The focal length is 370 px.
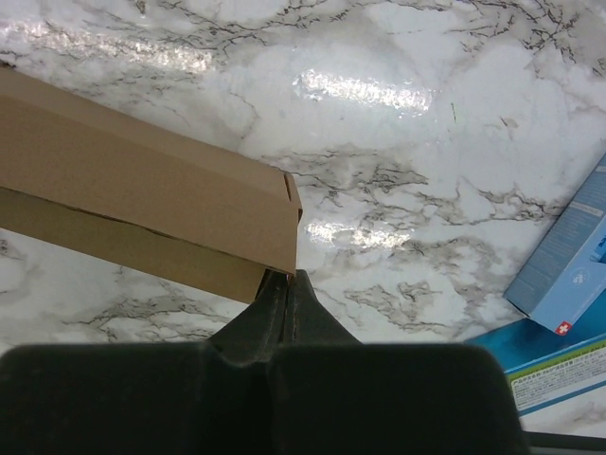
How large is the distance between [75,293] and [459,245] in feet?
0.918

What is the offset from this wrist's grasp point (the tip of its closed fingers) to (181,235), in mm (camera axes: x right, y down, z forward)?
(-39, -17, -14)

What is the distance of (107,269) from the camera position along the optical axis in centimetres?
25.6

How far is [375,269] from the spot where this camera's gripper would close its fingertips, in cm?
14.0

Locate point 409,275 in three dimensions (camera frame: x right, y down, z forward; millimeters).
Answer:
(78, 35, 280)

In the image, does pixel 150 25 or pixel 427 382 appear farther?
pixel 150 25

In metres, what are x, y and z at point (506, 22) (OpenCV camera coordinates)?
(0.127, -0.131, 0.233)

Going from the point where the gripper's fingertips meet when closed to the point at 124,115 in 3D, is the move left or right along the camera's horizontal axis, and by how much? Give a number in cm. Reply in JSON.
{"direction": "left", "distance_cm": 10.3}

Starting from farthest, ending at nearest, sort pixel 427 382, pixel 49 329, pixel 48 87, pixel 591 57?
pixel 49 329 → pixel 591 57 → pixel 48 87 → pixel 427 382

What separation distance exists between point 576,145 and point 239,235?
257mm

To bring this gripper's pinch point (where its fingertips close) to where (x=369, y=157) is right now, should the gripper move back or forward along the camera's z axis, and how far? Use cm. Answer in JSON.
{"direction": "forward", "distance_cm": 10.1}

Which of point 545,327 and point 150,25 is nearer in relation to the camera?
point 150,25

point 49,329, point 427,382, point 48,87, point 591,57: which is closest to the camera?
point 427,382

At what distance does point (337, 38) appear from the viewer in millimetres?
226

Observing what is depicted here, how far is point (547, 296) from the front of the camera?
0.260 metres

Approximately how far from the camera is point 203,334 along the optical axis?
0.913 ft

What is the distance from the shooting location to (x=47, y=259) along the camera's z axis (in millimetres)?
250

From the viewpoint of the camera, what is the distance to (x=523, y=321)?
0.299 m

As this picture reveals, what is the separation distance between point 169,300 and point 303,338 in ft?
0.700

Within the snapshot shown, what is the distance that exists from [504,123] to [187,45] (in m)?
0.212

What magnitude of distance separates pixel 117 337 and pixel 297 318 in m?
0.232

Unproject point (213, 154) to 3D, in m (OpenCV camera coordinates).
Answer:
(-0.053, -0.043, 0.214)

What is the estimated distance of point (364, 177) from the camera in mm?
254

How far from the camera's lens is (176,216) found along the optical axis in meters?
0.142

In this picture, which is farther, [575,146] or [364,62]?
[575,146]

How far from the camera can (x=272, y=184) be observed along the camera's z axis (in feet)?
0.664

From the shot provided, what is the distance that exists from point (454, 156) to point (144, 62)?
20.9 cm
